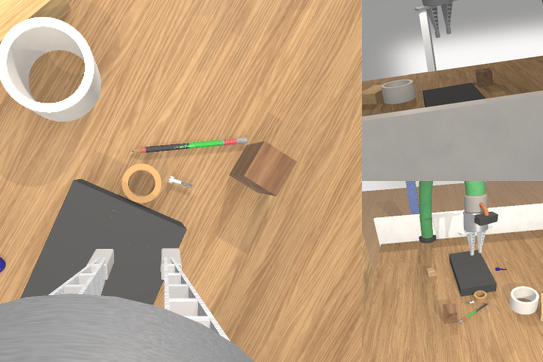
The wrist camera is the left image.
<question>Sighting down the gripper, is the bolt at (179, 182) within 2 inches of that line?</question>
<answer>yes</answer>
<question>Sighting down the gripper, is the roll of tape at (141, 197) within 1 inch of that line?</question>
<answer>yes</answer>
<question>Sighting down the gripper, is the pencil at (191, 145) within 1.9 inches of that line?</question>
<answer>no</answer>
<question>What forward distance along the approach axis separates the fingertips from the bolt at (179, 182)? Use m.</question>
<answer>0.18 meters more.</answer>
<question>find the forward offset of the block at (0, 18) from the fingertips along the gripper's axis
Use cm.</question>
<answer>Around 16 centimeters to go.</answer>
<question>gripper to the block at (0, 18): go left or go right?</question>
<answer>Going by the photo, left.</answer>
